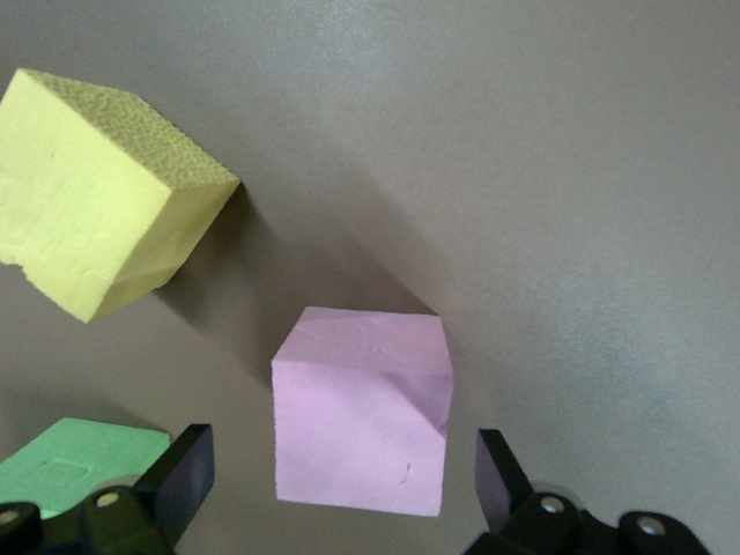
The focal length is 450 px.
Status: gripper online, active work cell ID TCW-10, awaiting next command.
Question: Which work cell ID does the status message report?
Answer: The status message reports work cell ID TCW-10.

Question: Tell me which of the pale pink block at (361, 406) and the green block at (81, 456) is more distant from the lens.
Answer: green block

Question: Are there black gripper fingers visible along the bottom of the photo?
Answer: Yes, two of them.

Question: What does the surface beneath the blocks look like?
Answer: It is a plain, smooth grey surface with a slight sheen.

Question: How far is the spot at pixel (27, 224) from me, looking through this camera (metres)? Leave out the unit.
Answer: 0.150

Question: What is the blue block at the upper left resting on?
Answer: That block is yellow, not blue; it's on the grey surface.

